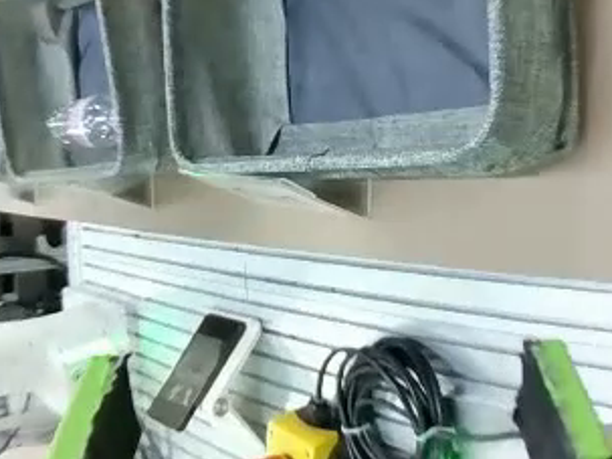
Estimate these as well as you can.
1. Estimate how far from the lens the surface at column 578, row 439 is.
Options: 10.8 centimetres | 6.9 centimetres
10.8 centimetres
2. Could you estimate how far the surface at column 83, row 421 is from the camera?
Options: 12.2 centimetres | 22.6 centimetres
12.2 centimetres
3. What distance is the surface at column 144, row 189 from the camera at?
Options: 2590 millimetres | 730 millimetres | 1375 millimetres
730 millimetres
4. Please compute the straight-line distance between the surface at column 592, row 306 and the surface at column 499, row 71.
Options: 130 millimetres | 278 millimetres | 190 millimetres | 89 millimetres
278 millimetres
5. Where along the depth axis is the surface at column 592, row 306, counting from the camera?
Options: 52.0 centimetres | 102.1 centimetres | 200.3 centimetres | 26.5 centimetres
52.0 centimetres
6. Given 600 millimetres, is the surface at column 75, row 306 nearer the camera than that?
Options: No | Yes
No
